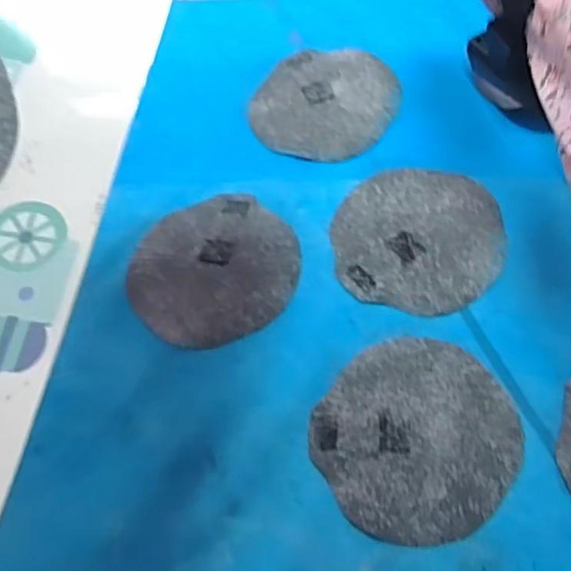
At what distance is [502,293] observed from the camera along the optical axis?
1.584 feet

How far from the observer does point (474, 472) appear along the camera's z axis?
41.4 cm

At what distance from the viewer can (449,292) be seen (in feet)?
1.607

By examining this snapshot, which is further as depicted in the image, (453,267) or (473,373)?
(453,267)

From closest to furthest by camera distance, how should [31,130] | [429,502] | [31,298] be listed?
1. [31,298]
2. [31,130]
3. [429,502]

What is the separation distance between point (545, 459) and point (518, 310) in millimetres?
121

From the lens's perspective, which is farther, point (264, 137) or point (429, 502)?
point (264, 137)

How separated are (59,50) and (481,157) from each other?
351 mm

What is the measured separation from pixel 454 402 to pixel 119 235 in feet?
1.065

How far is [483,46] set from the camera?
0.389 meters

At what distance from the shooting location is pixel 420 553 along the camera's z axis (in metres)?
0.396

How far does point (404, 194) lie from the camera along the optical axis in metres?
0.544

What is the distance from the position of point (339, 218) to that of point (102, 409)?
25.1 centimetres

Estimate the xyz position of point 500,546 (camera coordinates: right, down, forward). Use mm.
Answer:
(143, 174, 388)

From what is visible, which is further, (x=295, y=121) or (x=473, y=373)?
(x=295, y=121)

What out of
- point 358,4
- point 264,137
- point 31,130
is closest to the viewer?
point 31,130

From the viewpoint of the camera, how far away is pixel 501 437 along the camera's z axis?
0.423 meters

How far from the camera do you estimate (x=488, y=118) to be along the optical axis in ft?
1.838

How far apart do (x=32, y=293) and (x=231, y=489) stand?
0.206 m

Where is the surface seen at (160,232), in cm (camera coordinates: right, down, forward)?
(-11.1, -4.7, 56.6)

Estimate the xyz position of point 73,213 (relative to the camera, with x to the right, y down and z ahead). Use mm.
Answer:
(-113, -38, 341)

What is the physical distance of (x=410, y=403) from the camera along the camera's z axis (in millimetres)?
446

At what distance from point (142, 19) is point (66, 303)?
0.186 metres
